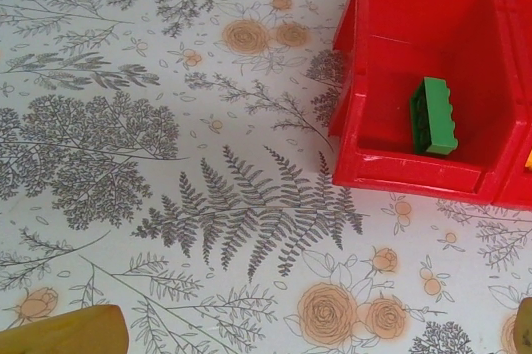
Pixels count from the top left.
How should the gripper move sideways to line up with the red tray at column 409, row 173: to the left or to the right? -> right
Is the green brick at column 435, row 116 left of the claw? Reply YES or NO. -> NO
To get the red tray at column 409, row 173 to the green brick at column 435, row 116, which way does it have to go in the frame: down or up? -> up
